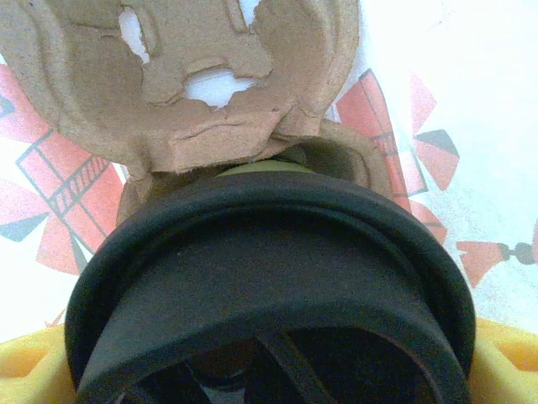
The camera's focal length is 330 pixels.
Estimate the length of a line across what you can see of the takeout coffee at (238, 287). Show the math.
True span ~ 7.9 cm
Edge pixels: (76, 287), (466, 287)
Apparent span = 466 - 76 = 390 px
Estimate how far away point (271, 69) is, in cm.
11.4
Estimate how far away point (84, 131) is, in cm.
9.9
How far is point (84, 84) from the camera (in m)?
0.098
